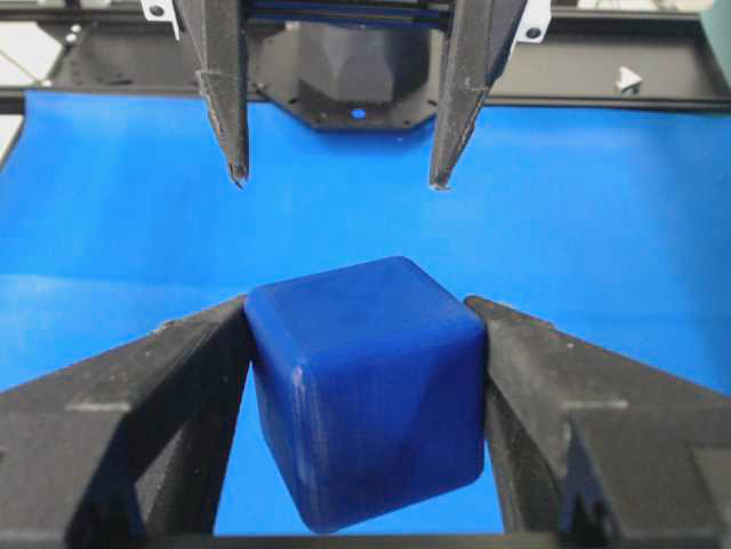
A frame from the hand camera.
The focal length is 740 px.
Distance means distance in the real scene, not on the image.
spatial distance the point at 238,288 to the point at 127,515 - 460 millimeters
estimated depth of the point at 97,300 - 539 millimeters
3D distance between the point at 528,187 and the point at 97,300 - 355 millimeters
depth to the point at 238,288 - 550 millimeters
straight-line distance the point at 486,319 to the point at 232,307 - 49 millimeters
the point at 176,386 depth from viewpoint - 106 millimeters
